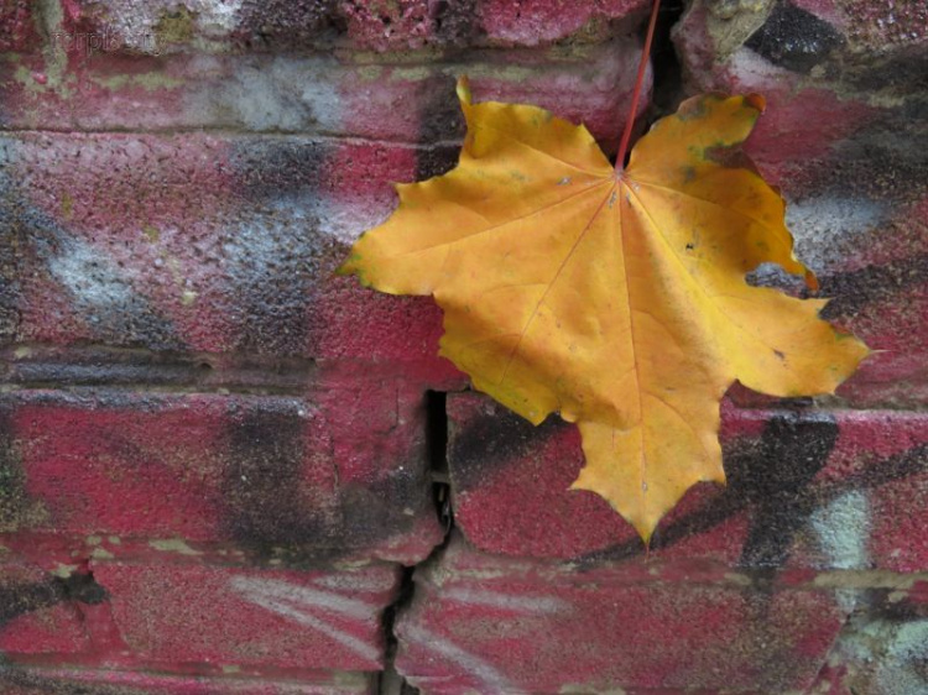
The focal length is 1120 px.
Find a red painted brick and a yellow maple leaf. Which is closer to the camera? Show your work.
Red painted brick: at (605, 631), depth: about 37.2 cm
Yellow maple leaf: at (611, 288), depth: about 29.0 cm
Depths: 29.0 < 37.2
Closer: yellow maple leaf
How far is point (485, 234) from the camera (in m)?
0.29
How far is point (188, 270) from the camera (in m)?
0.32
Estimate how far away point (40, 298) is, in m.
0.33
